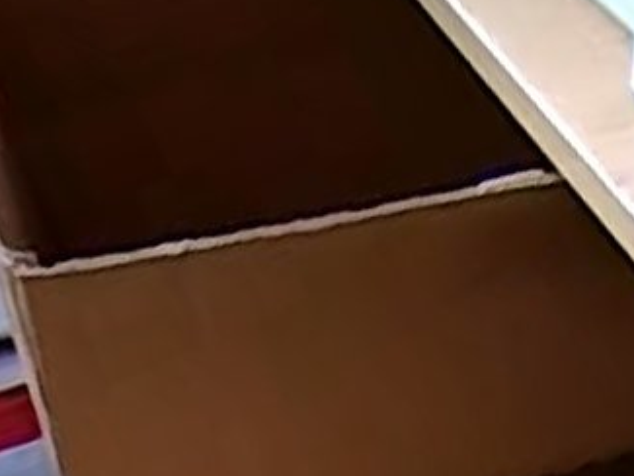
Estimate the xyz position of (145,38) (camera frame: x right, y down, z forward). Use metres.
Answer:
(-0.134, -0.158, 1.225)

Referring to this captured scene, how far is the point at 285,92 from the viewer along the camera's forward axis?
1.26m

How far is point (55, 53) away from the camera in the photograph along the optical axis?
1220 mm

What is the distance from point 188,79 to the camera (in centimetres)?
125.0

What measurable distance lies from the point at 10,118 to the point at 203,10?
0.17 metres

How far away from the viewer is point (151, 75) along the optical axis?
1.26 m

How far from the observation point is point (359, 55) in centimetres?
123.4

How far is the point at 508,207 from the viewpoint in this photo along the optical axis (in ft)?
2.34

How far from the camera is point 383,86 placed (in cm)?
124.7

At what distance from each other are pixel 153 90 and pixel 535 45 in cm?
50.8

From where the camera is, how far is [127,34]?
1220 mm

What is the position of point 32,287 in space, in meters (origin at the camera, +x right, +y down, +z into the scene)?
(-0.127, 0.023, 0.698)

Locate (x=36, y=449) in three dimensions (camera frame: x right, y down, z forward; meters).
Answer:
(-0.287, 0.219, 1.595)

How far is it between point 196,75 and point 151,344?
0.55 metres

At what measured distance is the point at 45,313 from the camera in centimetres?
71.0
